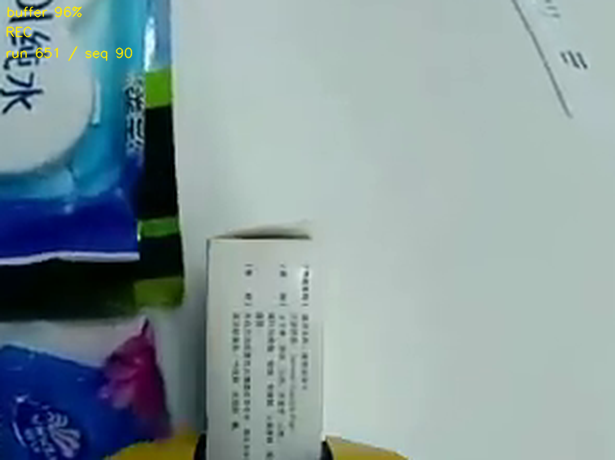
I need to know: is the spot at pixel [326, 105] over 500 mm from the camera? nope
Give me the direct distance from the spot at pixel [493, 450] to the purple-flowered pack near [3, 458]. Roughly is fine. 189 mm
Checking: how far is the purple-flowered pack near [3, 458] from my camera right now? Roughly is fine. 79 mm
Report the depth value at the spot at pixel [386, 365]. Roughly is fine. 166 mm
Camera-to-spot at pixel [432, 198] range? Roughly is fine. 186 mm
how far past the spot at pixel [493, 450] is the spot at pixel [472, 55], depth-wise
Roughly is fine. 42 mm
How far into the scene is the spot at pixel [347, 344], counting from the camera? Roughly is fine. 164 mm
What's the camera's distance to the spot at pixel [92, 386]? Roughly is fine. 98 mm
